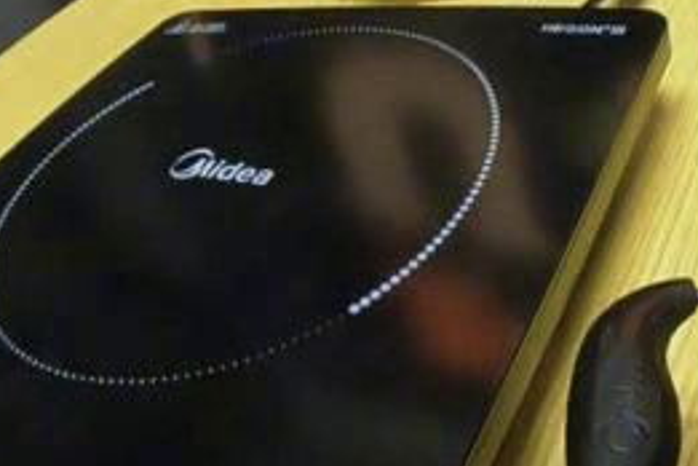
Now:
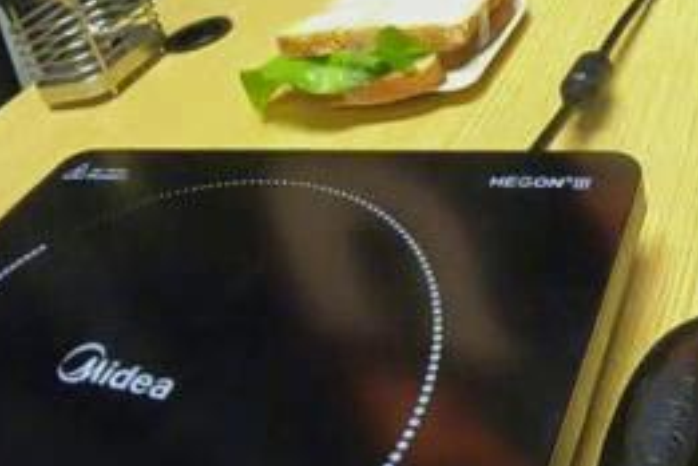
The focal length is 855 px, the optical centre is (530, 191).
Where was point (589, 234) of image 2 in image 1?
[616, 76]
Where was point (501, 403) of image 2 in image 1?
[542, 179]
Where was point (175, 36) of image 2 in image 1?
out of view
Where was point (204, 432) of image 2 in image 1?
[299, 206]
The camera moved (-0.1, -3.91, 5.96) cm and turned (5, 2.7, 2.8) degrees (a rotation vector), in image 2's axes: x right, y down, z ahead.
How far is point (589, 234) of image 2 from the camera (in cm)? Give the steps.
Match in image 1: (616, 76)
Lens distortion: too large to triangulate
Depth by eye ≈ 24.9 cm
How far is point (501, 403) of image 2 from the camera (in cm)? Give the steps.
Match in image 1: (542, 179)
Lens distortion: too large to triangulate
Depth by eye ≈ 20.1 cm
